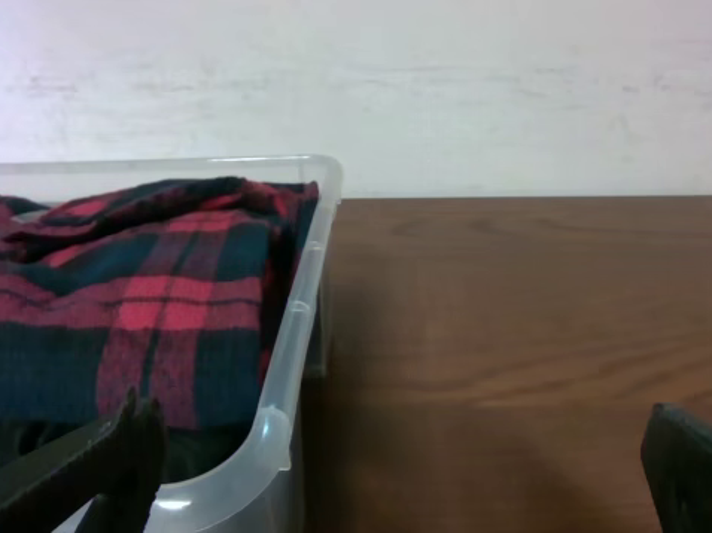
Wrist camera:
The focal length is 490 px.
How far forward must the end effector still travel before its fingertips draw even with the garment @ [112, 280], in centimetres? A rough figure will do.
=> Roughly 8 centimetres ahead of the tips.
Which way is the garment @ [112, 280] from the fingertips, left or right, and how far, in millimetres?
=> 107 millimetres left.
